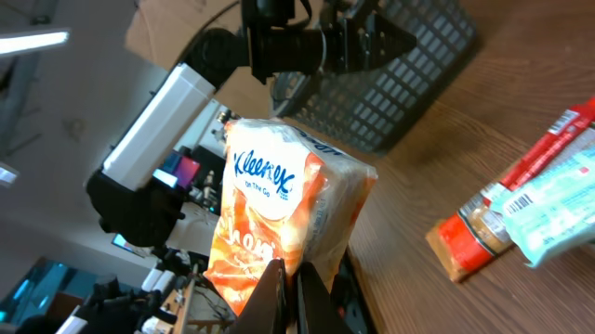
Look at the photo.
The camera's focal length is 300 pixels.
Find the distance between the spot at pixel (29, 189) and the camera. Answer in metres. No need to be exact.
It's roughly 3.71 metres from the lens.
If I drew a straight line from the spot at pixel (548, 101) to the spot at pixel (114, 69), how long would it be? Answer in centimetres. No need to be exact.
Roughly 399 centimetres.
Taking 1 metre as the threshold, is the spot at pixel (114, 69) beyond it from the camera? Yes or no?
Yes.
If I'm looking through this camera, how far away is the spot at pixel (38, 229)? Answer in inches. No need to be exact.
That's 152 inches.
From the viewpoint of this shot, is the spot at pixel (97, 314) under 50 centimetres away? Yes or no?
No.
